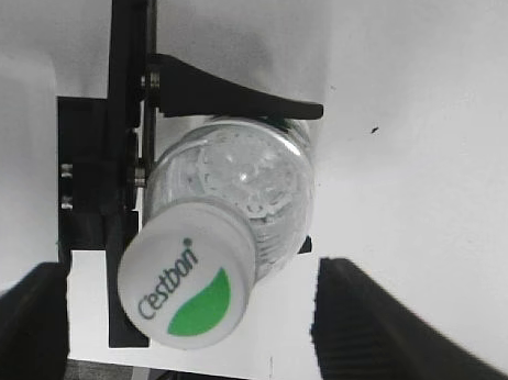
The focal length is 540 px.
### need to line the fingers up with the bottle at (253, 191), which way, left or right? Tell me briefly.
Right, that's it.

### Does the white cap at (189, 265) lie closer than 0.02 m to the tips of the claw? (Y/N)
Y

